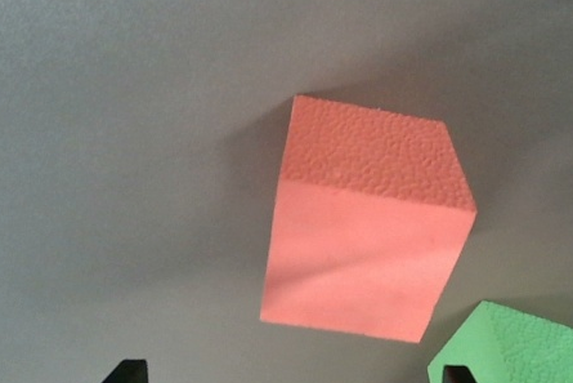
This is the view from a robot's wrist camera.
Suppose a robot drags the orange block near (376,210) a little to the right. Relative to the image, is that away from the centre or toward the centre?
Away from the centre
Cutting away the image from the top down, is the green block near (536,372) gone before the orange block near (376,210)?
No
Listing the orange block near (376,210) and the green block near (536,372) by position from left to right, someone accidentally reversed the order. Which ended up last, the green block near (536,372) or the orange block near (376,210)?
The orange block
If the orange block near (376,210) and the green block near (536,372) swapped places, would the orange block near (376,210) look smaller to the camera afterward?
Yes
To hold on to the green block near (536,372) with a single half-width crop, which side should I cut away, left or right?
Left
